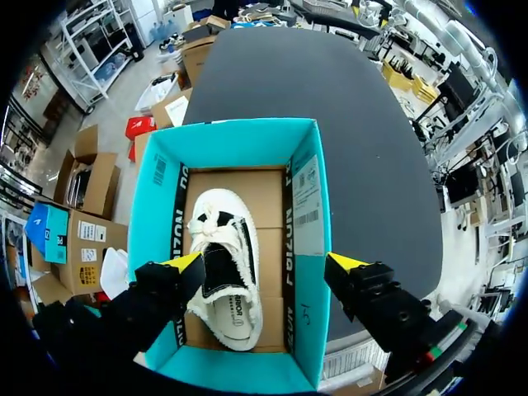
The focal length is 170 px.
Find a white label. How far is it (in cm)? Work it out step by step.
Position in the image: (308, 231)
Edges: (306, 163), (309, 255)
Size in the image = √((309 - 306)² + (255 - 163)²) = 92 px
Physical size ≈ 11.0 cm
Depth = focal length · physical size / size in the image = 170 · 11.0 / 92 = 20.3 cm
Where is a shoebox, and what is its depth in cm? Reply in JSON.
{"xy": [266, 160], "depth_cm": 28.6}
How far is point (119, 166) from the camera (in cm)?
115.3
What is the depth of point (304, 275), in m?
0.190
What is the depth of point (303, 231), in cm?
20.7
